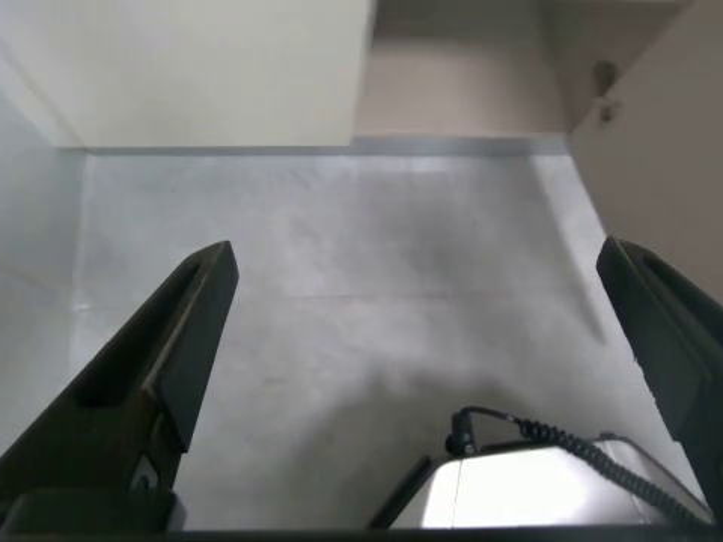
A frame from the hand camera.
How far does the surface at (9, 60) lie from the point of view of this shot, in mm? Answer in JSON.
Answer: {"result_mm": 572}
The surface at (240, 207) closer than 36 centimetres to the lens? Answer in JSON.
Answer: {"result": false}
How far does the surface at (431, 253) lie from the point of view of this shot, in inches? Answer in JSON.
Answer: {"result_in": 34.8}
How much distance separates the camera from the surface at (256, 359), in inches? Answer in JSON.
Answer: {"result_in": 31.4}
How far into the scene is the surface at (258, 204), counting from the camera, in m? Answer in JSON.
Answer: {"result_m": 0.870}
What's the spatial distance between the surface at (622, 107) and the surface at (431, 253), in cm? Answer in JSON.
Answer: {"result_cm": 37.8}
